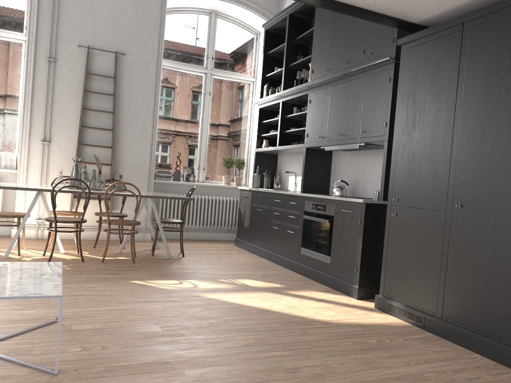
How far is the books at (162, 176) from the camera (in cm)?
724.7
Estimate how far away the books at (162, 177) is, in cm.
724.8
